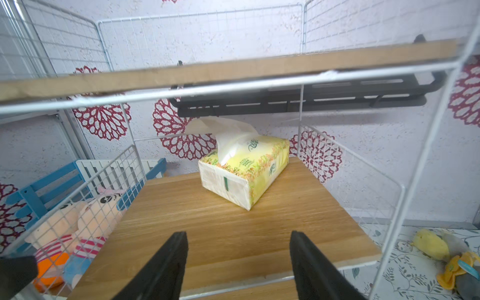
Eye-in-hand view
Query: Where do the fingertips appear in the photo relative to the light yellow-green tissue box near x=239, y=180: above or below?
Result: below
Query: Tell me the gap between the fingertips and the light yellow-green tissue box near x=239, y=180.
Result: 11.6 cm
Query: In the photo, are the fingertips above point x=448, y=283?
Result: yes
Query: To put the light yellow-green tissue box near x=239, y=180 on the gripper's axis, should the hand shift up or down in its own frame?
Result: down
